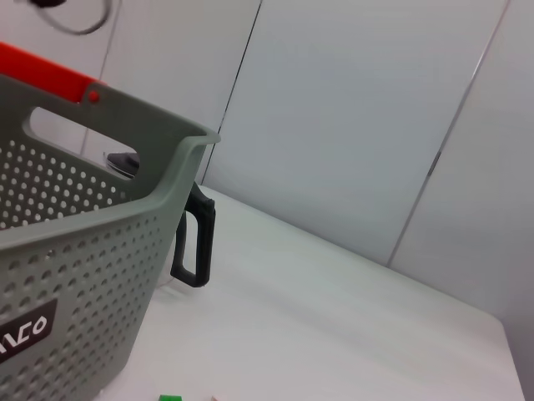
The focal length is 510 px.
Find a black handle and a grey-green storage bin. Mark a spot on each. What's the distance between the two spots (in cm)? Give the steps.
Black handle: at (201, 206), depth: about 49.8 cm
Grey-green storage bin: at (86, 233), depth: about 24.1 cm
Gap in the image plane: about 2.6 cm
Depth gap = 49.8 - 24.1 = 25.7 cm
Total distance = sqrt(gap in the image plane^2 + depth gap^2) = sqrt(2.6^2 + 25.7^2) = 25.8 cm
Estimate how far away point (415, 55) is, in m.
0.861
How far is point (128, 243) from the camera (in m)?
0.289
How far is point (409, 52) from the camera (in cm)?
86.3
